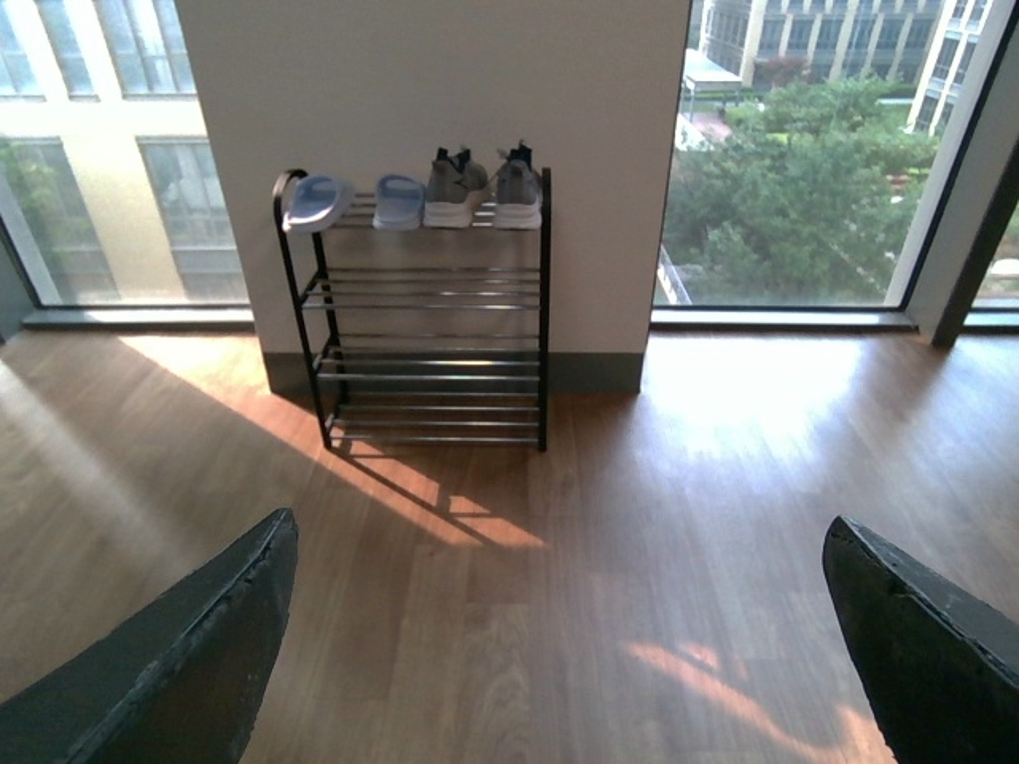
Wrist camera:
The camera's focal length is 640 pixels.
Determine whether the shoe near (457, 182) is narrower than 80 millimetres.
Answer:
no
